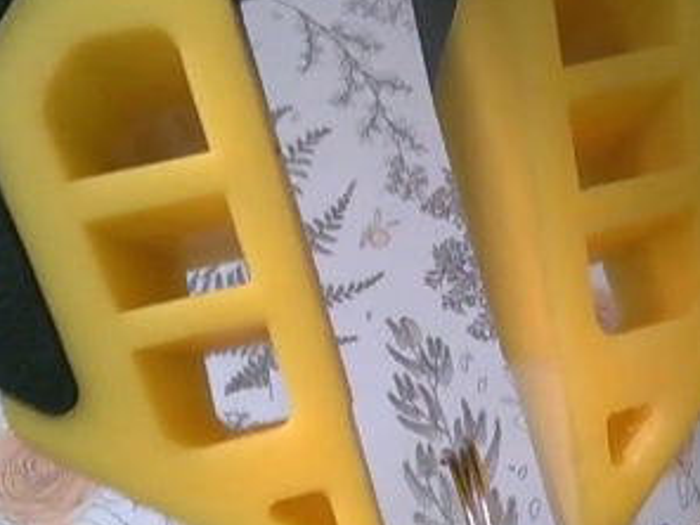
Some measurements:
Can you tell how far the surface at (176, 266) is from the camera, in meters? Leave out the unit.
0.09
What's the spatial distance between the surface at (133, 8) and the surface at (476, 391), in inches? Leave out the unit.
10
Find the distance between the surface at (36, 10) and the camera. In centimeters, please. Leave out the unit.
7
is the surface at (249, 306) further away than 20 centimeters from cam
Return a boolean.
false
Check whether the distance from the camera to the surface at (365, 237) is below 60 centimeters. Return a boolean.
true
